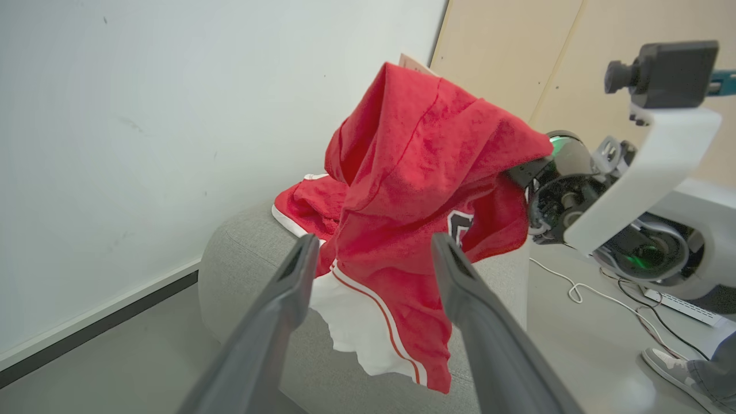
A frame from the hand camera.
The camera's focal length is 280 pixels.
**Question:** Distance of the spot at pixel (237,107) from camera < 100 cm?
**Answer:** yes

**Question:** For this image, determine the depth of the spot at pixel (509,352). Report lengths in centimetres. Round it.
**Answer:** 6 cm

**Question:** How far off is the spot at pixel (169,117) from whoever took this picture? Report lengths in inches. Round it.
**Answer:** 22 in

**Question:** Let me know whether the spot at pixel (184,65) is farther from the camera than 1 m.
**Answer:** no

